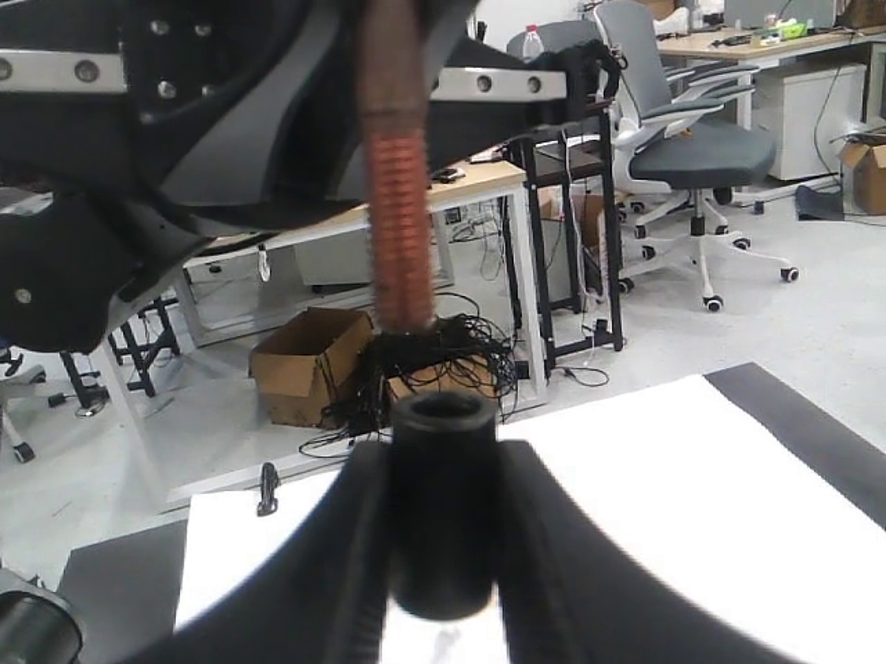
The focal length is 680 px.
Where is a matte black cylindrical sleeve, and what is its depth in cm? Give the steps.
Pixel: (443, 498)
Opposite edges: (445, 389), (445, 621)
Size in the image = 621 − 389 = 232 px
Actual size ≈ 3.6 cm
Depth = focal length × actual size ÷ size in the image = 680 × 3.6 ÷ 232 = 10.6 cm
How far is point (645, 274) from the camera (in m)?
2.871
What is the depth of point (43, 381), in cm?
286.9
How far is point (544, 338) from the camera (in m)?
2.291
